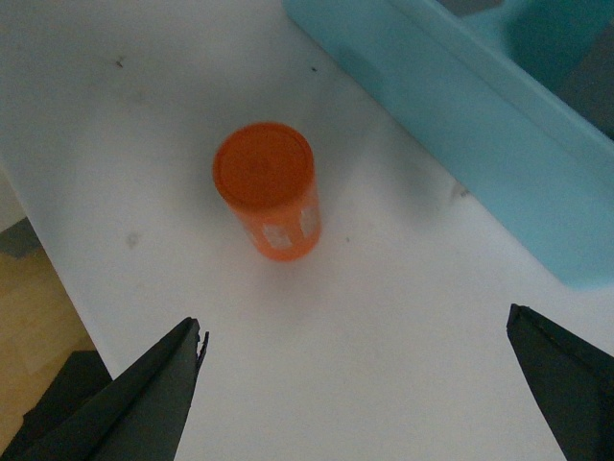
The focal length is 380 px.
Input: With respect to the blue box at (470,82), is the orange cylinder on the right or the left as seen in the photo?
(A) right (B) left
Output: B
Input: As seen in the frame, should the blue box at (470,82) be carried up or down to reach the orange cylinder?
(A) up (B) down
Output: B
